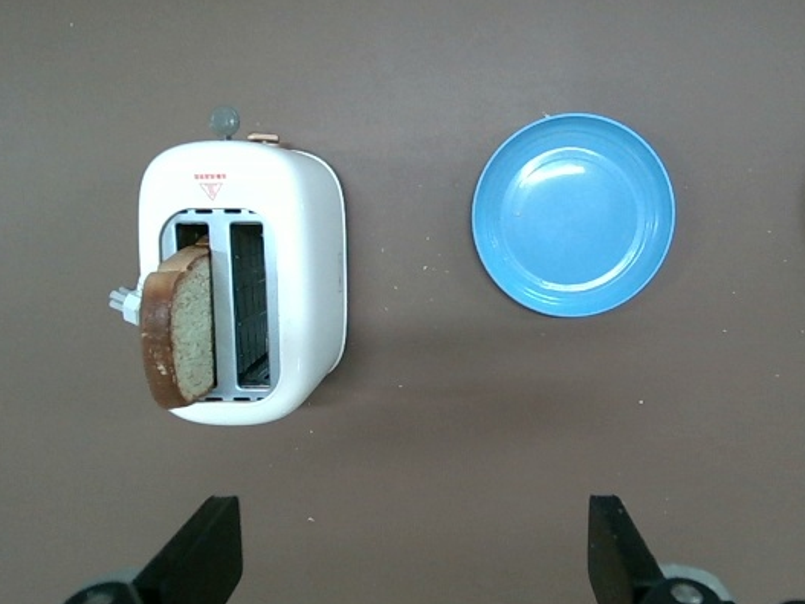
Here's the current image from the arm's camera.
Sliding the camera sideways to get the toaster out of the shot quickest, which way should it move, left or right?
Right.

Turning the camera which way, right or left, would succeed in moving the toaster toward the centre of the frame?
Left.

